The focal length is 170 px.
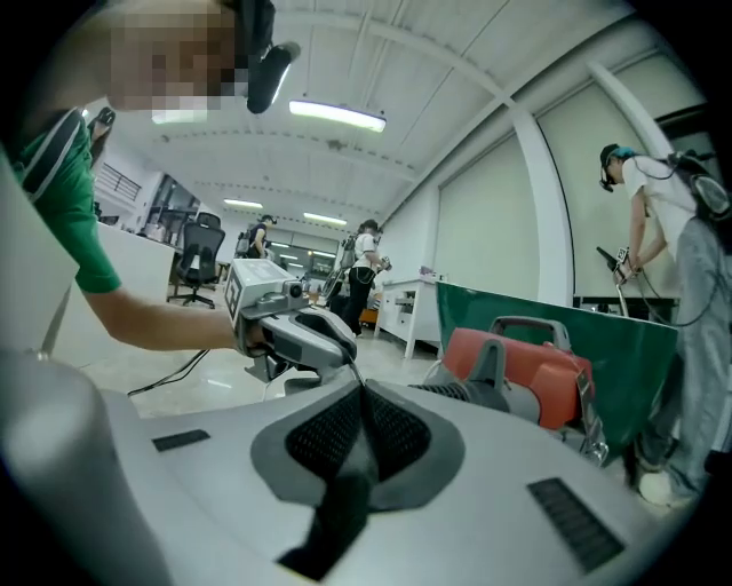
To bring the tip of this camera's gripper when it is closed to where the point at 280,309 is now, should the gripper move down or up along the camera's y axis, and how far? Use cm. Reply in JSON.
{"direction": "up", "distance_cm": 3.7}

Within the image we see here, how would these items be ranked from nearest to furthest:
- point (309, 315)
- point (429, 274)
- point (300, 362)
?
point (300, 362)
point (309, 315)
point (429, 274)

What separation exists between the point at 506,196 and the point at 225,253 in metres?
6.509

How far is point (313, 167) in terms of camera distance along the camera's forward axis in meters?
2.900

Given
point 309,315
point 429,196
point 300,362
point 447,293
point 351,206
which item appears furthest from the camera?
point 351,206

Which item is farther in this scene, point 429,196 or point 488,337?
point 429,196

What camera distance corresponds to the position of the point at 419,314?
1.595 m

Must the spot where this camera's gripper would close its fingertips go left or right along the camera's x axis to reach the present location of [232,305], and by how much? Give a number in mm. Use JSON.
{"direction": "left", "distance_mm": 166}

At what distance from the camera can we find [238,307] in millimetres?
180

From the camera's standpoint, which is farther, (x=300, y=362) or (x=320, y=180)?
(x=320, y=180)

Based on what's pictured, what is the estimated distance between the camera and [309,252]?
4858 mm

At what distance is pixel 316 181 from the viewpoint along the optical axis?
337.5 centimetres

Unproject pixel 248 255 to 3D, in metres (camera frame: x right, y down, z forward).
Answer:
(-1.721, -0.606, 2.210)

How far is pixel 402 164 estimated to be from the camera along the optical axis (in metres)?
2.541

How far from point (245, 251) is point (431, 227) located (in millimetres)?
2797

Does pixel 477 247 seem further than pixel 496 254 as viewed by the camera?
Yes

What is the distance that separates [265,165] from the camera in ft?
9.184

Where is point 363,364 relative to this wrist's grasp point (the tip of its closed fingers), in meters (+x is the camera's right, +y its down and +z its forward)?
(-0.017, 0.448, 1.126)

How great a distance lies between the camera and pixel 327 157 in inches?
102.03

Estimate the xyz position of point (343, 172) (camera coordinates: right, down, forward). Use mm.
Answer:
(-451, -2488, 2988)

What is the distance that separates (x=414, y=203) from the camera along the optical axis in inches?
118.03

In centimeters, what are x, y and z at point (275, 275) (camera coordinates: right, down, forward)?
(-13.1, -3.1, 23.0)

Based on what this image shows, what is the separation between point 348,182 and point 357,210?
1116 mm

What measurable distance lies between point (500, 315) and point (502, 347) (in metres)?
0.582

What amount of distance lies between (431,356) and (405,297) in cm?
71.0

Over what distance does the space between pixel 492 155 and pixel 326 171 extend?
9.520 feet

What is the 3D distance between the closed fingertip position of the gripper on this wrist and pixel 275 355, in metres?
0.153
